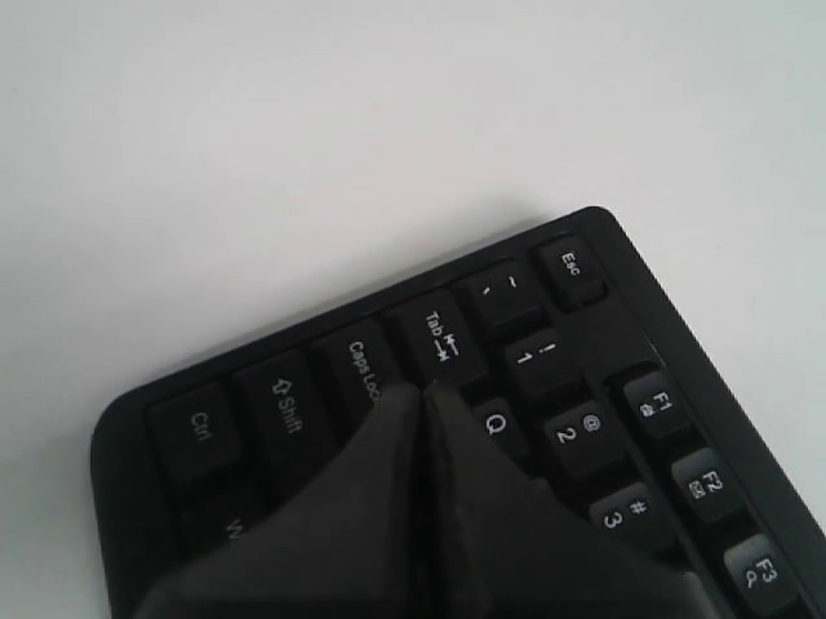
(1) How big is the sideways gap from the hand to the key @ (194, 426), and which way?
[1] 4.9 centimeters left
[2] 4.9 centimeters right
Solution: 1
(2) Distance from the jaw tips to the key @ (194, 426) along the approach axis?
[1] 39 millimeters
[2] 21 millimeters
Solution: 2
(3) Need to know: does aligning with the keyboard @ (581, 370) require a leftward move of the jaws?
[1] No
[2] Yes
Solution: 1
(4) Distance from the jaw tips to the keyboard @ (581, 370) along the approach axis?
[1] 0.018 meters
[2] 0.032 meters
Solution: 2
